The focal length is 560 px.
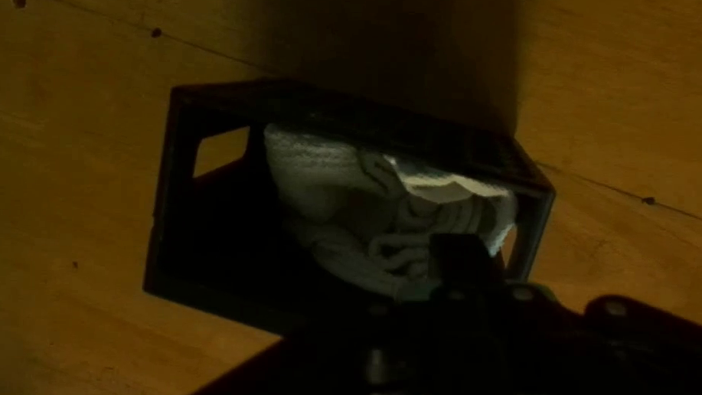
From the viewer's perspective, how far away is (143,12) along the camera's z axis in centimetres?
32.9

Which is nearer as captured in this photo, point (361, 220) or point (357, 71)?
point (361, 220)

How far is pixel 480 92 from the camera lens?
30.4 centimetres

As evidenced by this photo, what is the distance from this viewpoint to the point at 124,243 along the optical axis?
0.37m

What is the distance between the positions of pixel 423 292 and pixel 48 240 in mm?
333

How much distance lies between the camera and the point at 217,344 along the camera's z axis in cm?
37.5

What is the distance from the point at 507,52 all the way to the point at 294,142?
0.14 meters

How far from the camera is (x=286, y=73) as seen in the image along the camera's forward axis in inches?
12.66

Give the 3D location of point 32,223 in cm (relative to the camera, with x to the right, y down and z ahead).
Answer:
(-21.4, 1.7, 38.0)

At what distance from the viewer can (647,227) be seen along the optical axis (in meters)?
0.30

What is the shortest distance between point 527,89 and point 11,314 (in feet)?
1.24

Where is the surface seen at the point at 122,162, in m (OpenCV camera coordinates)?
(-0.145, -0.022, 0.356)

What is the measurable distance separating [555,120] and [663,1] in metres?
0.07

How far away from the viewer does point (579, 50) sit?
28.9 cm

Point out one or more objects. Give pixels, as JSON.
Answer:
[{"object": "open box", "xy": [391, 125]}]

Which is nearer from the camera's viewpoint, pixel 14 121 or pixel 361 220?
pixel 361 220

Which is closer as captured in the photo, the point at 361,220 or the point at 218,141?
the point at 361,220

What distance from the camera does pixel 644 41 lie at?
0.28 m
